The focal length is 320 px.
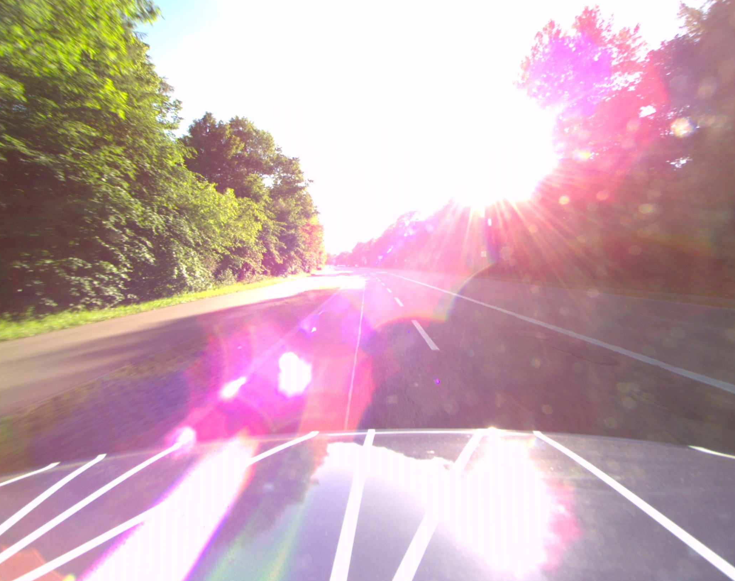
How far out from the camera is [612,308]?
10517mm

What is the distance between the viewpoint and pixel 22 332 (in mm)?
8319

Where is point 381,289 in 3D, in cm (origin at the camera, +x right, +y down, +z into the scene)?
(90, -12, 2062)

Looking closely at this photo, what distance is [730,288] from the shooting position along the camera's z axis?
14.0m

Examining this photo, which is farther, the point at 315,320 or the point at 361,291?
the point at 361,291

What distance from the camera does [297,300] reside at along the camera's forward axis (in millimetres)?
14924

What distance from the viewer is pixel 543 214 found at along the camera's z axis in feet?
73.1

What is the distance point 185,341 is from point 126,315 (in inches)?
197

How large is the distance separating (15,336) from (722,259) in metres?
25.3

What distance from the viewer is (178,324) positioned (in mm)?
9343

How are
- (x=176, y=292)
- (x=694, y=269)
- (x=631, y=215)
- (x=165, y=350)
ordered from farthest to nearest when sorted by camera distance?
(x=631, y=215) → (x=694, y=269) → (x=176, y=292) → (x=165, y=350)

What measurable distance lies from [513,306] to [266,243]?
24.7 metres

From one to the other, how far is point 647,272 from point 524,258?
15.9 m

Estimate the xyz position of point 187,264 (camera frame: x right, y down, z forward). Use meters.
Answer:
(-7.62, -1.14, 13.69)

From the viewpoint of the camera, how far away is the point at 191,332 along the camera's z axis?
832 cm

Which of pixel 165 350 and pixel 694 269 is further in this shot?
pixel 694 269

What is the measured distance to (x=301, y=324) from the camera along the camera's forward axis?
944 cm

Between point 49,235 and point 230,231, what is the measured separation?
30.9ft

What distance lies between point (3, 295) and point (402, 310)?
37.0 ft

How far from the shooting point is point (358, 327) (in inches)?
343

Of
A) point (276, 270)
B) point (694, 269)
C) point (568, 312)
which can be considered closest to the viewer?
point (568, 312)

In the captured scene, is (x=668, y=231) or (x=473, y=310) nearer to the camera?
(x=473, y=310)

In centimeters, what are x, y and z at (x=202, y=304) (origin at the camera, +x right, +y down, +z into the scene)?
(-691, 56, 1368)
